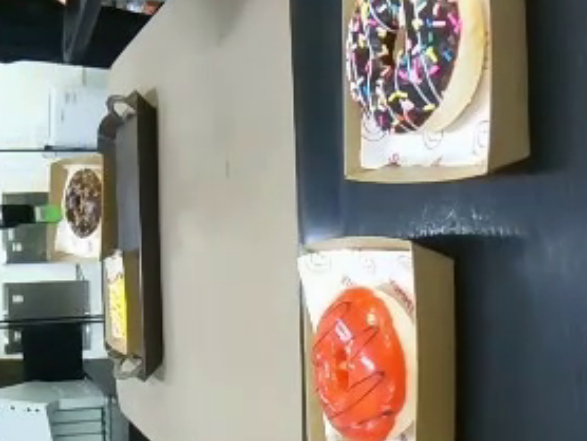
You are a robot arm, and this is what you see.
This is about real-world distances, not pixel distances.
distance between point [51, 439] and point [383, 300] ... 75.7 inches.
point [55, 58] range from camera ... 113.5 inches.
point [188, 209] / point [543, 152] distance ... 22.1 inches.
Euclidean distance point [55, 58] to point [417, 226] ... 107.0 inches.
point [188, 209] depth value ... 33.6 inches.
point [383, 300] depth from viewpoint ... 16.7 inches.
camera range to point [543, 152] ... 13.6 inches.
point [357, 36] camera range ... 16.4 inches.
